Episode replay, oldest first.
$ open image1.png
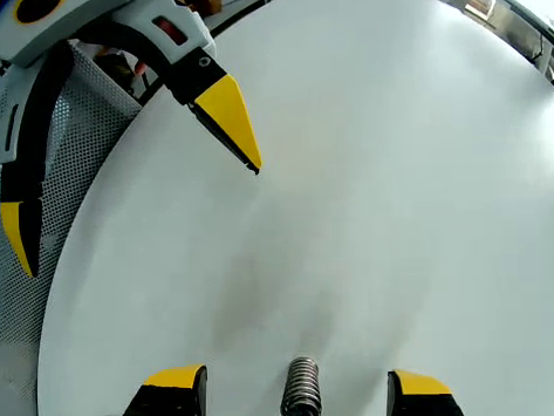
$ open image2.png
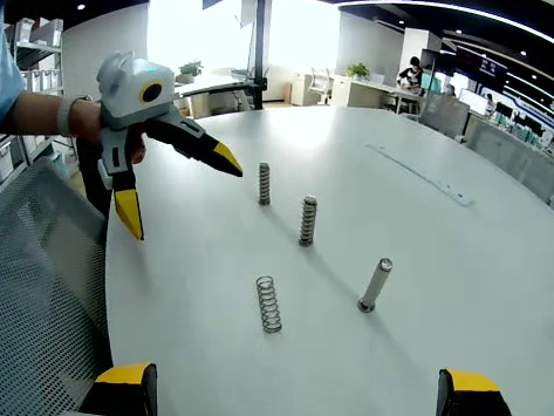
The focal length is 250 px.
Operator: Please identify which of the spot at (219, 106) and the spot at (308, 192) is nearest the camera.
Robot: spot at (308, 192)
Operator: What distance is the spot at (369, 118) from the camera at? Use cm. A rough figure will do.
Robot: 87
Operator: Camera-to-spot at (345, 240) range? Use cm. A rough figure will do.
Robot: 29
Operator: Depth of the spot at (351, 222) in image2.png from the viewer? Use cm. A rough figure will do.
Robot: 32
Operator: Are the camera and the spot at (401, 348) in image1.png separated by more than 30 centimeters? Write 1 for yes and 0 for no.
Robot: 0
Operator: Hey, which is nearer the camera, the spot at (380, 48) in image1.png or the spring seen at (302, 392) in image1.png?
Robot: spring seen at (302, 392) in image1.png
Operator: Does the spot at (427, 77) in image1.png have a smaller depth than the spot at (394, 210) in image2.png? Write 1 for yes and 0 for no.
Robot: 1
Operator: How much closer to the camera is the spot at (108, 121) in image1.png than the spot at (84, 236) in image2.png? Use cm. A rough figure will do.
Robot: 9
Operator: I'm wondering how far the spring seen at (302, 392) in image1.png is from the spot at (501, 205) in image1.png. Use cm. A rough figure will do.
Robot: 20
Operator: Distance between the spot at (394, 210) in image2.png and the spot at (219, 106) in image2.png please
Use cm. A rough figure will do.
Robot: 305
